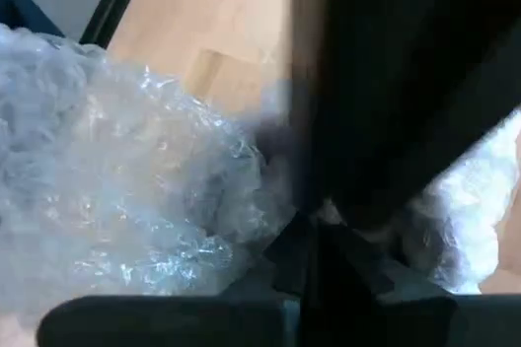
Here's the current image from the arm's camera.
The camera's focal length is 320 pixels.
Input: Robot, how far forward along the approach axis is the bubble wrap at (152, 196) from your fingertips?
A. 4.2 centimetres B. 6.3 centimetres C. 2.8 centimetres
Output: C.
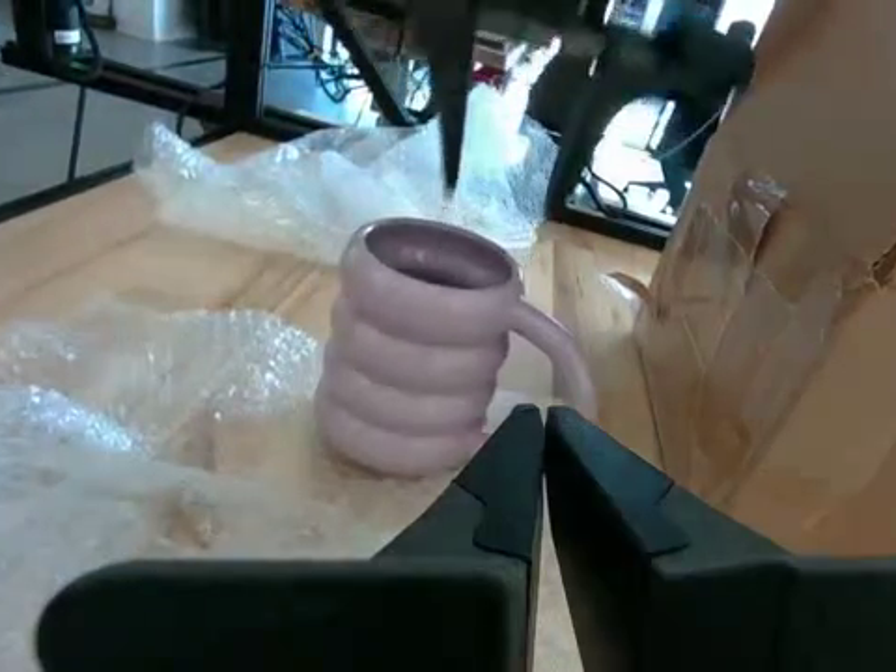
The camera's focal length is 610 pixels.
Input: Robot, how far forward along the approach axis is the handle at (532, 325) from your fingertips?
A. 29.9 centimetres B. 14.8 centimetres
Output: B.
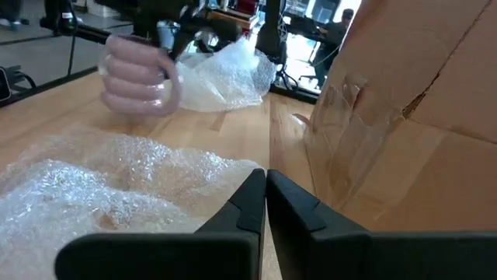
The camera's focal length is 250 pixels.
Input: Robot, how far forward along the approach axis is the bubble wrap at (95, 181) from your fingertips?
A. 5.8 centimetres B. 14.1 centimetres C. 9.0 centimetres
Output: B.
